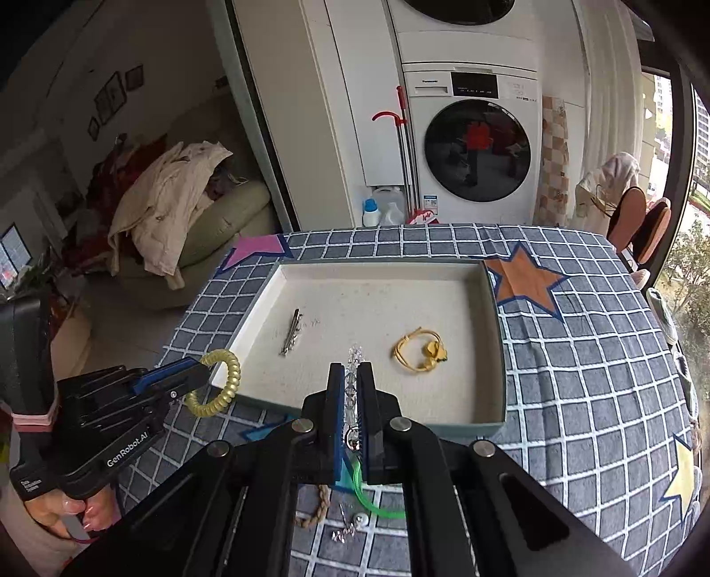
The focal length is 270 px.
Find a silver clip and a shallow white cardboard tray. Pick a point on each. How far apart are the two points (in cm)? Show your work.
Silver clip: pixel (294, 329), depth ~ 32.5 cm
Shallow white cardboard tray: pixel (366, 303), depth ~ 34.2 cm
Offset in the image plane ~ 9.3 cm
Depth offset = 34.2 - 32.5 = 1.7 cm
Total distance = sqrt(offset in the image plane**2 + depth offset**2) = sqrt(9.3**2 + 1.7**2) = 9.5 cm
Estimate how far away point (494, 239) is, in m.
0.385
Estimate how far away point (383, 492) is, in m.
0.187
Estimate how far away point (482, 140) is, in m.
0.908
